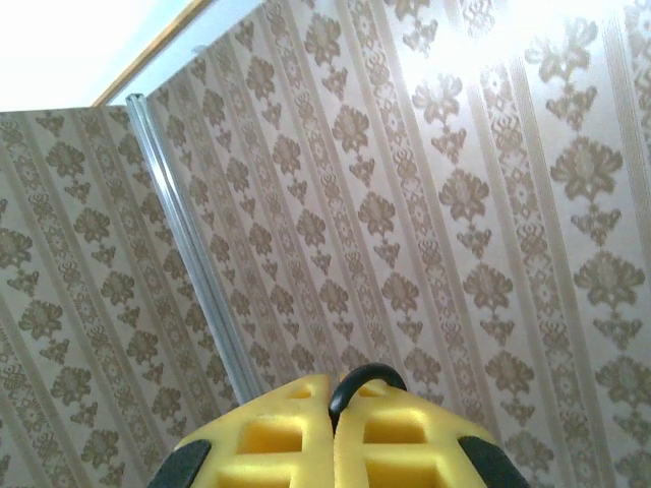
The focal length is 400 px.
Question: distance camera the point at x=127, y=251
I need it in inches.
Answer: Approx. 32.7 in

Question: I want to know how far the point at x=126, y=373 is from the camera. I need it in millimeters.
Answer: Approx. 799 mm

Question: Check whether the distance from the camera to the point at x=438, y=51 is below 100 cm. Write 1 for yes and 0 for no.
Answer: 1

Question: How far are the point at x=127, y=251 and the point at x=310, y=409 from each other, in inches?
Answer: Approx. 34.1 in

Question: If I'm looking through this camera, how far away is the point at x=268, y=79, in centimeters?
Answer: Approx. 66.2 cm

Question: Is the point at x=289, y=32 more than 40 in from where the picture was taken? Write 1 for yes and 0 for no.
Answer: 0

